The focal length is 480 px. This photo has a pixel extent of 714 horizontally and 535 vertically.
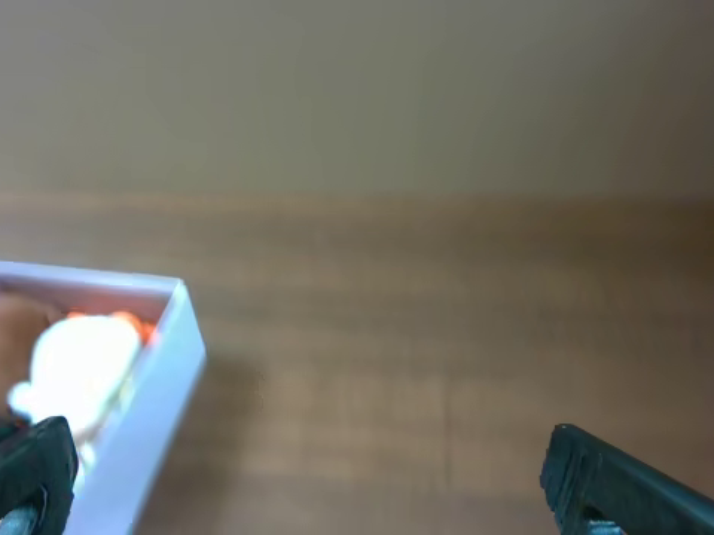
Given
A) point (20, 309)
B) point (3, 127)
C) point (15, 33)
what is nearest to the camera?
point (20, 309)

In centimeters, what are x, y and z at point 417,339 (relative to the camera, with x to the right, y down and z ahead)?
(5.5, 6.7, 45.8)

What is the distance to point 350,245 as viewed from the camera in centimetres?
56.0

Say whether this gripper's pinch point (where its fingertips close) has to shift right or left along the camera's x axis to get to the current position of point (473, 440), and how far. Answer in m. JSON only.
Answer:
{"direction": "right", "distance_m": 0.098}

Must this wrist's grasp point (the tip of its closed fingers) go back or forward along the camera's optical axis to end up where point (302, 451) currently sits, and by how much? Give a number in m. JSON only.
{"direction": "forward", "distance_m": 0.276}

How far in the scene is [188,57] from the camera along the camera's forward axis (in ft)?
1.726

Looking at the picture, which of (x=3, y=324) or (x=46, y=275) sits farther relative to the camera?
(x=46, y=275)

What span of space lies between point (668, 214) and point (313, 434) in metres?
0.512

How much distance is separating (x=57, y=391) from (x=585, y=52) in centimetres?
58.5

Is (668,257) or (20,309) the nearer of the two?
(20,309)

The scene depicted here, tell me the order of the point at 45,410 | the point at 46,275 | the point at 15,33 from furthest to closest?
the point at 15,33, the point at 46,275, the point at 45,410

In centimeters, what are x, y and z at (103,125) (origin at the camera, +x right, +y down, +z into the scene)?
(-32.1, -18.0, 58.4)

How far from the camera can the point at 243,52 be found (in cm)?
52.3

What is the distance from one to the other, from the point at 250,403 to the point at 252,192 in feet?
1.082

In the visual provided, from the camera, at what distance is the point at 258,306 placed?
48.5cm

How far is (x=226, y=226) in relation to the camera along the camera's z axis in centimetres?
58.5

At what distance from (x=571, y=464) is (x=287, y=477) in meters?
0.303

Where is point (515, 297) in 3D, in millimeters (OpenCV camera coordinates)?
(159, 31, 502)

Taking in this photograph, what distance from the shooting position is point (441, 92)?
21.75 inches

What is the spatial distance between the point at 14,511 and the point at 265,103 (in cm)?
54.7

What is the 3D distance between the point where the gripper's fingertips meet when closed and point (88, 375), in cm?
31.1

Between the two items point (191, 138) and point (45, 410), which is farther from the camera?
point (191, 138)

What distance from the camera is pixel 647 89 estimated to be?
548 millimetres

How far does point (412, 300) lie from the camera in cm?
49.5

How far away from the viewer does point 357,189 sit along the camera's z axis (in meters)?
0.641

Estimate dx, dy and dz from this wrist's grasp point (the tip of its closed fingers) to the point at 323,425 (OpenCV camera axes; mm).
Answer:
(-20, 93, 293)

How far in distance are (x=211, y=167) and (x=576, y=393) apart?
487 mm
